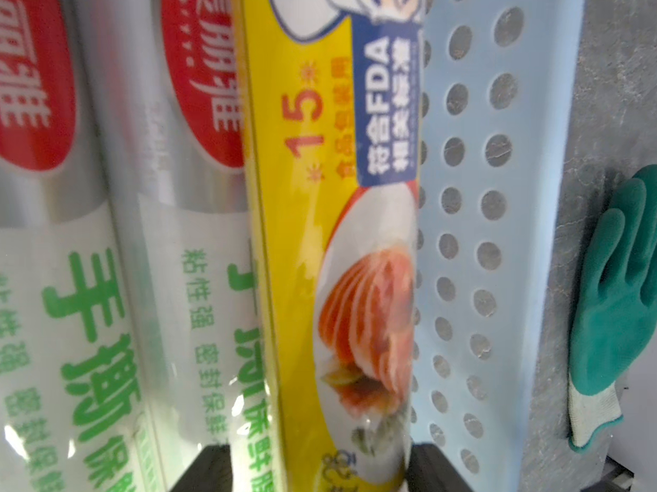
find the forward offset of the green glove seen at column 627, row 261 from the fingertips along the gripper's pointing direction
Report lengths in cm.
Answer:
Approx. 17.4 cm.
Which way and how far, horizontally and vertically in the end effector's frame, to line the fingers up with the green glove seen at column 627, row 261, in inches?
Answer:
The in-plane displacement from the gripper axis to the green glove seen at column 627, row 261 amounts to 9.3 in to the right and 1.2 in down.
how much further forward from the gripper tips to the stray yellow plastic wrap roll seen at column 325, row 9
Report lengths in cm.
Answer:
0.8 cm more.
